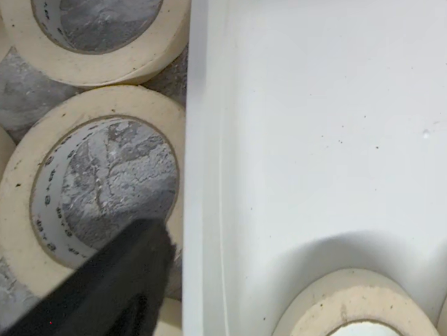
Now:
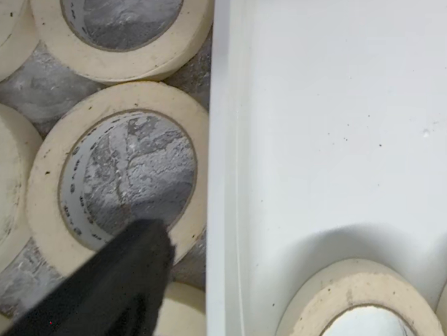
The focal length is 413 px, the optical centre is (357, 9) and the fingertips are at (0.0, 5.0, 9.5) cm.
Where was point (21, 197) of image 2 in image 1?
out of view
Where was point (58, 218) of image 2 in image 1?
[30, 234]
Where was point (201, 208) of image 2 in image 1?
[179, 221]
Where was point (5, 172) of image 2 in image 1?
out of view
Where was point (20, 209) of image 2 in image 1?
out of view
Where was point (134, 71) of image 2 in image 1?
[111, 75]
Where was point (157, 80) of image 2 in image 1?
[136, 84]
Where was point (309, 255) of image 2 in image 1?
[302, 265]
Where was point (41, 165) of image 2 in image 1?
[11, 177]
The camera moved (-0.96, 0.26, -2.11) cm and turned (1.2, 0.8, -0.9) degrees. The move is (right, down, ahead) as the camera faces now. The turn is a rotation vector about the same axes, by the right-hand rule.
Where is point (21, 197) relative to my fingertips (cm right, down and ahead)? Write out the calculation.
In image 1: out of view, so can't triangulate
Depth ≈ 24.9 cm
Right of the camera ≈ -20.2 cm
Down from the camera ≈ 10.7 cm
From the fingertips = (right, down, depth) − fingertips = (-20.2, 10.7, 24.9) − (0.0, 5.0, 9.5) = (-20.2, 5.7, 15.4) cm
Between the fingers? no
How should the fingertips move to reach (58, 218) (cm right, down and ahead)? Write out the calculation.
In image 1: (30, 234)
Lens distortion: small
Without the rotation = (30, 234) rotated by (-1.2, -0.8, 0.9) degrees = (13, 243)
Shift in x = 13 − 58 = -45 px
Pixels from centre = 13 − 357 = -344 px
Depth = (focal length × move right − pixels from centre × move ahead) ÷ shift = (413 × (-0.96) − (-344) × (-2.11)) ÷ (-45) = (-396.48 − 725.84) ÷ (-45) = -1122.32 ÷ (-45) = 24.9 cm
Right of the camera ≈ -18.0 cm
Down from the camera ≈ 11.9 cm
From the fingertips = (right, down, depth) − fingertips = (-18.0, 11.9, 24.9) − (0.0, 5.0, 9.5) = (-18.0, 6.9, 15.4) cm
Between the fingers? no
